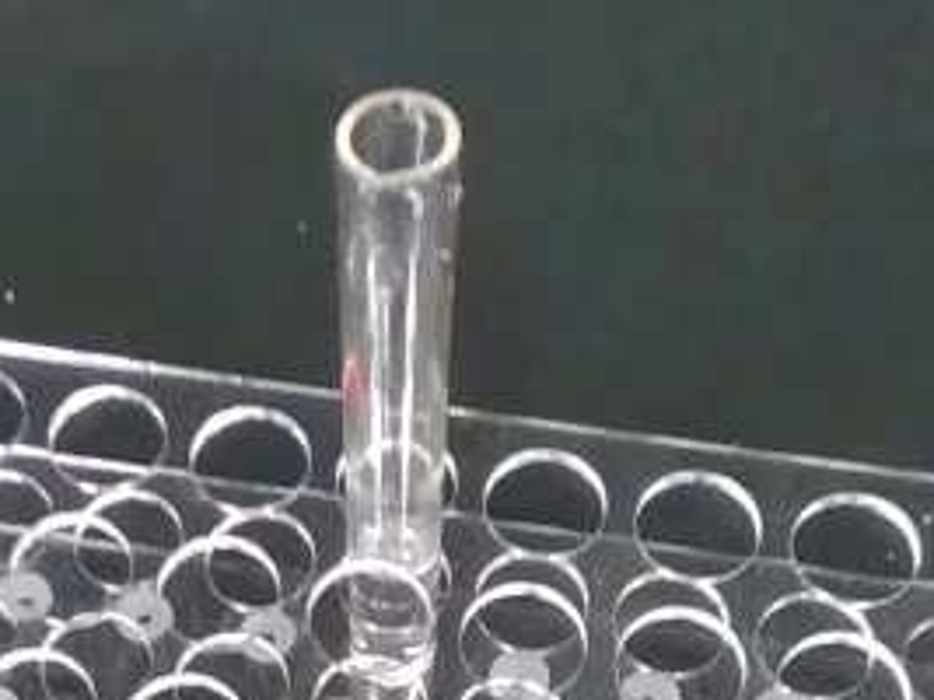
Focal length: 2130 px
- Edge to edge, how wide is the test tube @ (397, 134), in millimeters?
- 15 millimeters
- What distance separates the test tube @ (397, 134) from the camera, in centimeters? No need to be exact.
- 28 centimeters
